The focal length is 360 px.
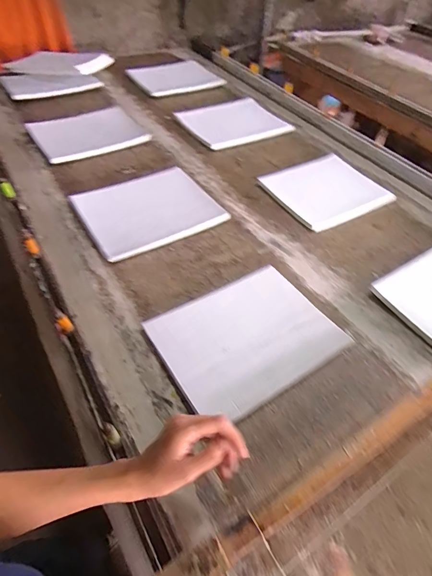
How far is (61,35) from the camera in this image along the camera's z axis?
2039 mm

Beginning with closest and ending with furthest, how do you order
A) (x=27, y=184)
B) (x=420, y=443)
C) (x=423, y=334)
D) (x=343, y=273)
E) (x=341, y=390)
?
1. (x=420, y=443)
2. (x=341, y=390)
3. (x=423, y=334)
4. (x=343, y=273)
5. (x=27, y=184)

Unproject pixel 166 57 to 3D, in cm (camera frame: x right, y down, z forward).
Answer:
(-17.9, -83.0, 130.8)

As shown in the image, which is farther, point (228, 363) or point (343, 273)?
point (343, 273)

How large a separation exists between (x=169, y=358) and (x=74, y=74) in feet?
3.53

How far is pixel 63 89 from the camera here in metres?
1.13

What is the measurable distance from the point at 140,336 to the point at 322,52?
1.84 metres

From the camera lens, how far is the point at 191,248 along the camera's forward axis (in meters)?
0.72

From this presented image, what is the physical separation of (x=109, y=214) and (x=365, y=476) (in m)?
0.66

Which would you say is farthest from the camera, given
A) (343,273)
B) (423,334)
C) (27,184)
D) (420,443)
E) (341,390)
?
(27,184)

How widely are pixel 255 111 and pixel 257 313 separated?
0.76 m

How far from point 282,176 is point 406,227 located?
30.3 cm

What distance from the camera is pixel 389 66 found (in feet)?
4.67

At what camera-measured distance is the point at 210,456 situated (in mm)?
358

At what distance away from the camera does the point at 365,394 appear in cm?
53.8

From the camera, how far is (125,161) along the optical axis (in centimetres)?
92.8

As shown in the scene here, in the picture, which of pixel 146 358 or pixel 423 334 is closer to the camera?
pixel 146 358

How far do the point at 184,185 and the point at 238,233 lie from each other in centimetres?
17.0

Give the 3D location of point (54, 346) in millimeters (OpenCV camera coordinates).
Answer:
(-247, 89, 554)

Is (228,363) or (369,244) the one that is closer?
(228,363)

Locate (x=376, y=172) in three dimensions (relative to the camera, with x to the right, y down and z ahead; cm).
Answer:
(42.8, -30.8, 96.9)

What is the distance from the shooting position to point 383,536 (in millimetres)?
424

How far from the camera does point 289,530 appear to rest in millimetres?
423
